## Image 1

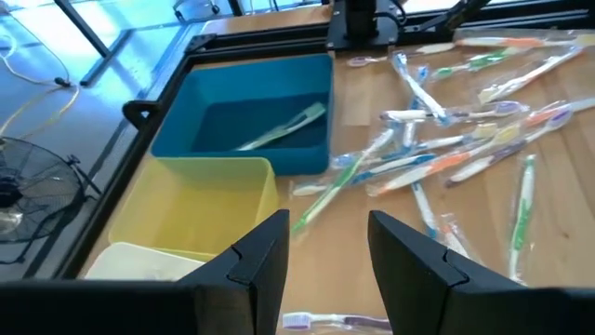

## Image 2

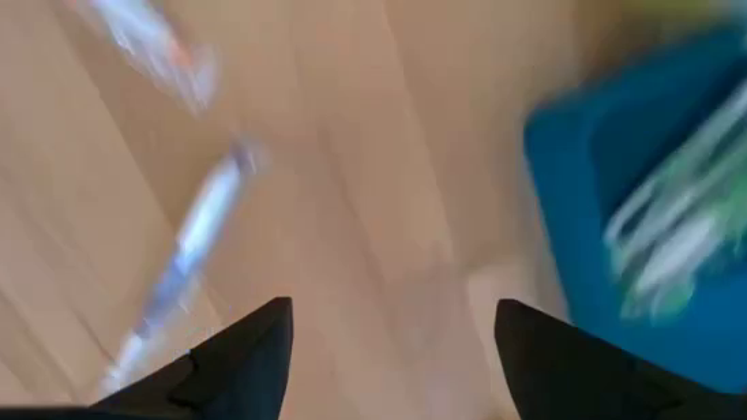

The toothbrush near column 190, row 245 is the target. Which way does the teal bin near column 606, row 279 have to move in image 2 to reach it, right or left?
Left.

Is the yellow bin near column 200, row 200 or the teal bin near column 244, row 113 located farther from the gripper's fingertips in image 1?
The teal bin.

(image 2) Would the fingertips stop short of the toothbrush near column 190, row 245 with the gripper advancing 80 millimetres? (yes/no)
Yes.

